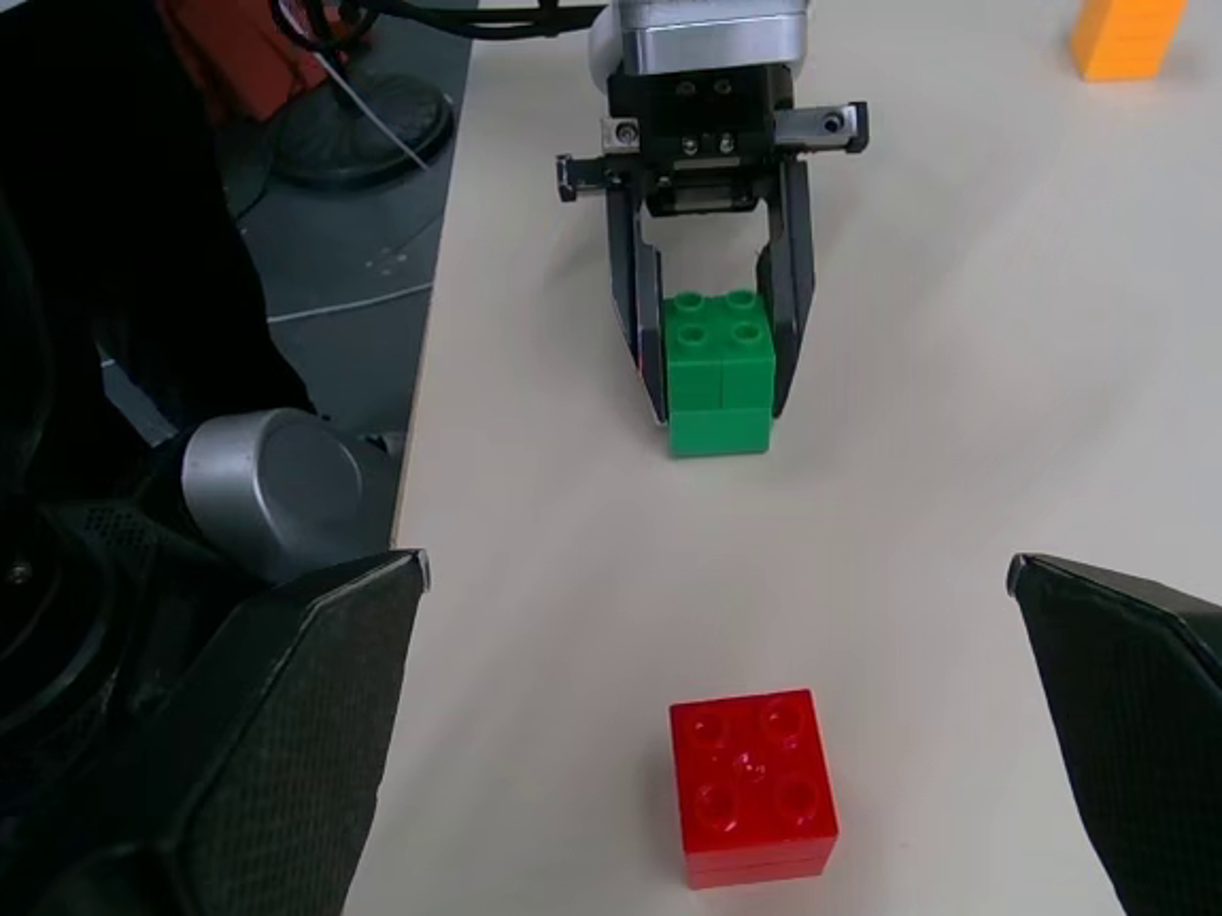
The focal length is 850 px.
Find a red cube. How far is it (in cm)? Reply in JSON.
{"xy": [751, 787], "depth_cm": 16.6}
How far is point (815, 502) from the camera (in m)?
0.248
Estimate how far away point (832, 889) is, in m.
0.187
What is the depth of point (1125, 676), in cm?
7.8
